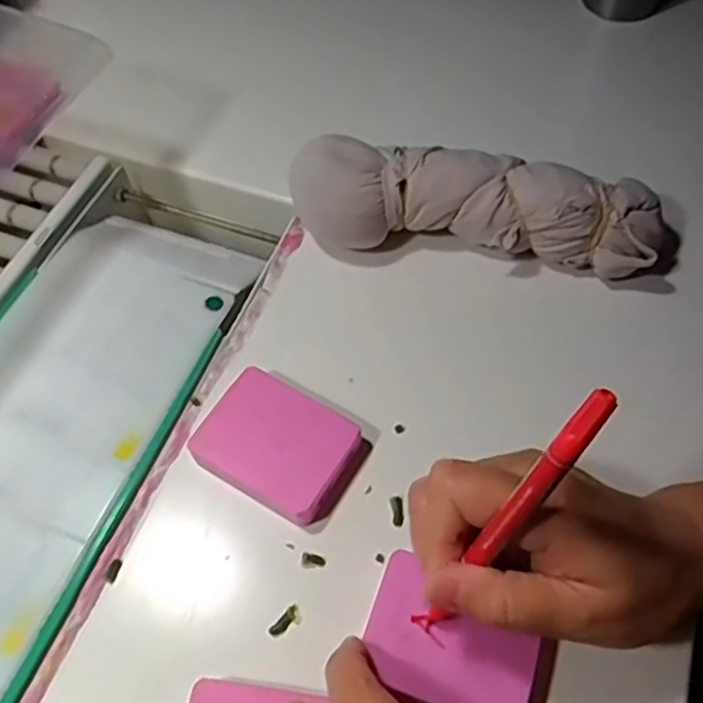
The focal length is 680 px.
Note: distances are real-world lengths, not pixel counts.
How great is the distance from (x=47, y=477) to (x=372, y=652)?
0.571ft

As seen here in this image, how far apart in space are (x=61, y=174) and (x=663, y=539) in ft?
1.343

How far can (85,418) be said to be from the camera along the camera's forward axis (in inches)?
13.51

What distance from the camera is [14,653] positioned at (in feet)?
0.950

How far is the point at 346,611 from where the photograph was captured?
0.302 meters

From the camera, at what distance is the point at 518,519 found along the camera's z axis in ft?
0.761

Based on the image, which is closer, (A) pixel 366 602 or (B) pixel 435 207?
(A) pixel 366 602

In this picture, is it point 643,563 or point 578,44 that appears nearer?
point 643,563

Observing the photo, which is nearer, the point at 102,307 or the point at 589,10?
the point at 102,307

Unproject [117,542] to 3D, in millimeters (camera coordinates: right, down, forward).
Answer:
(-110, 90, 319)

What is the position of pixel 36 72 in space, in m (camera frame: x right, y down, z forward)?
(-0.202, -0.179, 0.436)

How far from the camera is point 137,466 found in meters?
0.334

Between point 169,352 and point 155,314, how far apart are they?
2.6 centimetres

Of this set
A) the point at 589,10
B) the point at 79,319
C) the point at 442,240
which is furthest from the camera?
the point at 589,10

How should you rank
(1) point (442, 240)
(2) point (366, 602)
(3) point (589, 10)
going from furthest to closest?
(3) point (589, 10), (1) point (442, 240), (2) point (366, 602)

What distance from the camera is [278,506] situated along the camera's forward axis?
32.1cm

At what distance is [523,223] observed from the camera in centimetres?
37.6

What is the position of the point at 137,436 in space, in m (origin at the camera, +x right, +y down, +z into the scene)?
(-0.107, 0.042, 0.340)

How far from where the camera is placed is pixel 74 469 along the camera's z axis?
0.330m

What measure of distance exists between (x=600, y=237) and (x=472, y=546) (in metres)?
0.202

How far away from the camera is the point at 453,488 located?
245mm

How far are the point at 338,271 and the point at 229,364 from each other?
0.088 m

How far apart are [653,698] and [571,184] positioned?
252 millimetres
